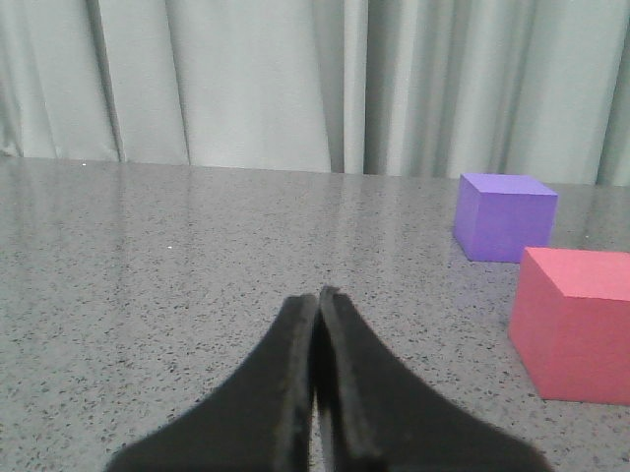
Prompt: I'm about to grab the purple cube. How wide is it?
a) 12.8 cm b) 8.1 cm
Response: b)

